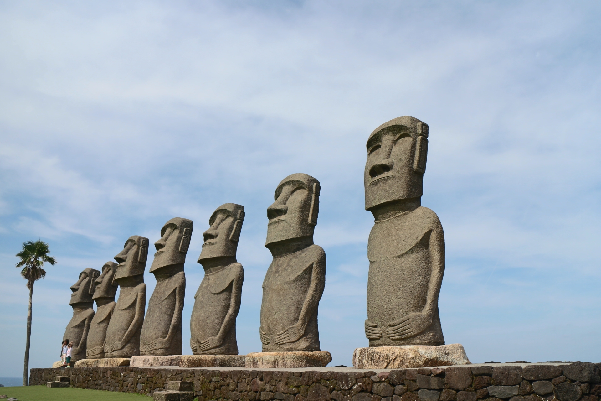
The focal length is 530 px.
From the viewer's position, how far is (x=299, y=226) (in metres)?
9.96

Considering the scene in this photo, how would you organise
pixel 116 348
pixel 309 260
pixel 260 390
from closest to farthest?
pixel 260 390 < pixel 309 260 < pixel 116 348

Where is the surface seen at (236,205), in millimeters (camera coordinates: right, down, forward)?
(-1547, 117, 12727)

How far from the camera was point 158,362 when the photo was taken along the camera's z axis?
40.4ft

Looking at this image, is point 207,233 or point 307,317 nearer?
point 307,317

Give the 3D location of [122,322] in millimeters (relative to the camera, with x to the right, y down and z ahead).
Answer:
(-5021, 3434, 14906)

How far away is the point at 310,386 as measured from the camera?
7.33 m

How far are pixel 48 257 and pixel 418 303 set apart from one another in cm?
2624

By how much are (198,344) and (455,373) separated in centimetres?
715

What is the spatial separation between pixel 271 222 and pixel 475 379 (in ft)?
17.9

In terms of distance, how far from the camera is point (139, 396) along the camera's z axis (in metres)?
11.1

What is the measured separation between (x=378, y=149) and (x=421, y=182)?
3.13ft

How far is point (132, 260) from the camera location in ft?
51.0

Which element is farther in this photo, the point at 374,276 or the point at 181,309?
the point at 181,309

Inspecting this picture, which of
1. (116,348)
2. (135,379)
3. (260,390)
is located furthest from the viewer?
(116,348)

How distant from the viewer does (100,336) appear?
16219 millimetres

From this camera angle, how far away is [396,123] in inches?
341

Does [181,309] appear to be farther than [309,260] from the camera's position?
Yes

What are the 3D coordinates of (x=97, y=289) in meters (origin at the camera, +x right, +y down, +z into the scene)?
(-6.72, 2.92, 17.50)

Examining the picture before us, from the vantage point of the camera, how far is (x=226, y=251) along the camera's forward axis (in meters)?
12.2

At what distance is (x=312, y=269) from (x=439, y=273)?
264 cm

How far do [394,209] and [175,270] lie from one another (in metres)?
7.42

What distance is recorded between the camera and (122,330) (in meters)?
14.8
